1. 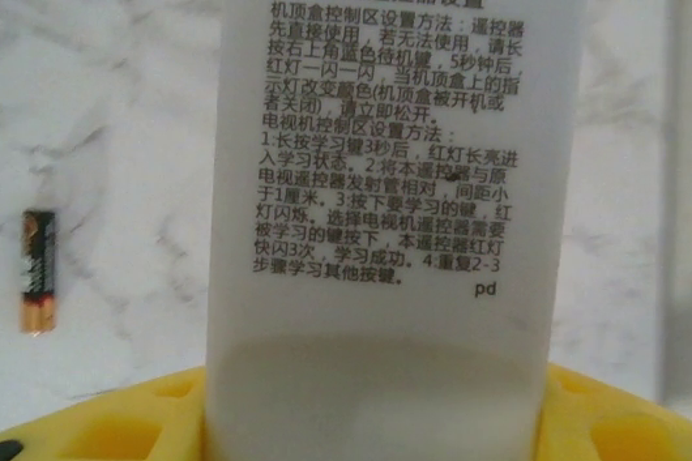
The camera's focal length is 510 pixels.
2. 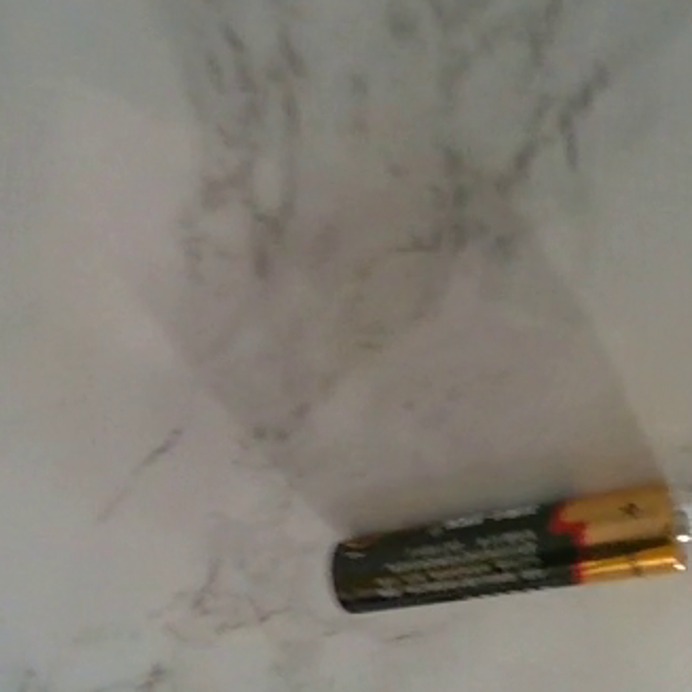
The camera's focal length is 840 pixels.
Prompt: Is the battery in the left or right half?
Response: right

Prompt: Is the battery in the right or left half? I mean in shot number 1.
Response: left

